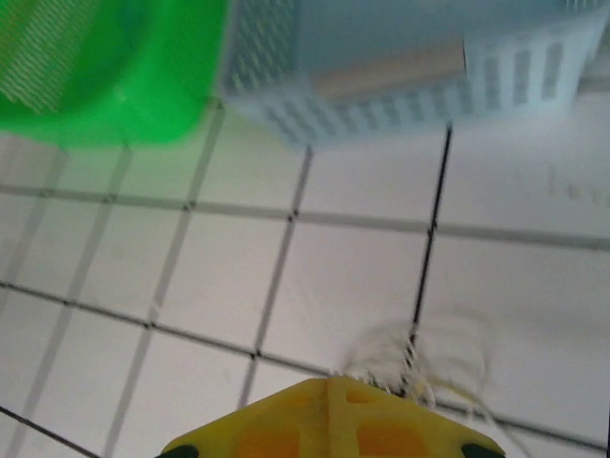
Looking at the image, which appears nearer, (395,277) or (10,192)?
(395,277)

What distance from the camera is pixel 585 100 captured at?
0.811 feet

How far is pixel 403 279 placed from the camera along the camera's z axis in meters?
0.256

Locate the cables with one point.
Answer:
(430,358)

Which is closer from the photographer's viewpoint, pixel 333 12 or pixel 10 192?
pixel 333 12

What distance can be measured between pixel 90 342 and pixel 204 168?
0.561 feet

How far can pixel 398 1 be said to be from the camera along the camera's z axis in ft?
1.087

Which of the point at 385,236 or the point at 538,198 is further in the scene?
the point at 385,236

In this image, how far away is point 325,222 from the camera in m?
0.294

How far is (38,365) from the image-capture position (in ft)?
1.193

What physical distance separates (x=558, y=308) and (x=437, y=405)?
8.2 centimetres

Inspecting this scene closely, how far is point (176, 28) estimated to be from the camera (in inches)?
12.07

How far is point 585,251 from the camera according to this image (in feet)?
0.720

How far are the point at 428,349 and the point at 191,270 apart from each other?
18.7 cm

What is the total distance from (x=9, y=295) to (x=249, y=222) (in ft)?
0.893

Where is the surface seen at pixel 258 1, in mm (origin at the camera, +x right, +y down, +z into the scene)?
(-33, -163, 310)

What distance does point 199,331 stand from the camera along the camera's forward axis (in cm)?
30.5

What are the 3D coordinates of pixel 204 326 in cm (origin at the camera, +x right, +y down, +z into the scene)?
(-7.3, 7.1, 30.6)
